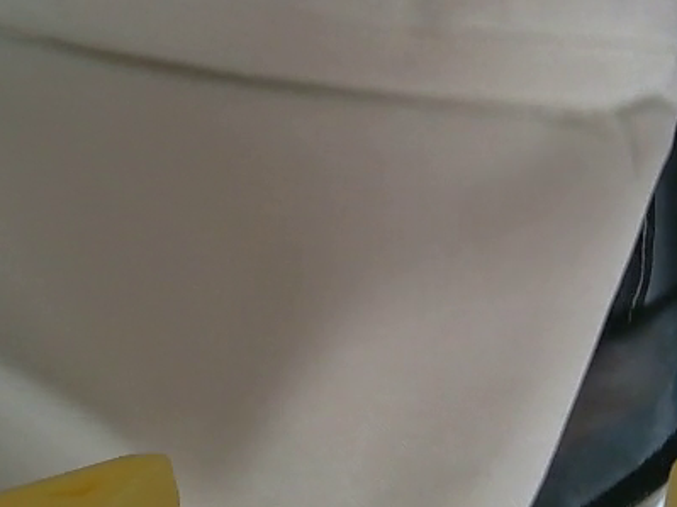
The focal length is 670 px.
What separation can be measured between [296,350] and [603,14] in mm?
136

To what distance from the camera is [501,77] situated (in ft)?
0.65

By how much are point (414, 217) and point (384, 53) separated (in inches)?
1.96

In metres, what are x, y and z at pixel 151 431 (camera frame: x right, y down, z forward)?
(-0.051, 0.049, 0.194)

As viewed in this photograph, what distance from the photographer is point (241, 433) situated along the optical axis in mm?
193

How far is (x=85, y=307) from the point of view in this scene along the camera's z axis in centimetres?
19.6

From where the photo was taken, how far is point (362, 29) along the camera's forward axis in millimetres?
198

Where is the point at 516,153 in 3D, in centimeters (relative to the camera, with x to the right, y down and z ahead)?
(5.5, -3.1, 20.0)

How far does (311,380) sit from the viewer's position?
0.638 ft

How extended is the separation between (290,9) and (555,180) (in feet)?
0.31

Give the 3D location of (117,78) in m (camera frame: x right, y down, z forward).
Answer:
(-0.064, -0.051, 0.203)

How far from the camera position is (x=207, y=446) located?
19.2cm

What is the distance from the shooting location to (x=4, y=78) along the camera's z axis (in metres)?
0.20

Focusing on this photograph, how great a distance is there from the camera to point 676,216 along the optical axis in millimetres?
220

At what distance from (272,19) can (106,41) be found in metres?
0.05

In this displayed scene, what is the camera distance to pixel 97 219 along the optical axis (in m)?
0.20

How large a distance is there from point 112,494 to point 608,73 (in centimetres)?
17.9
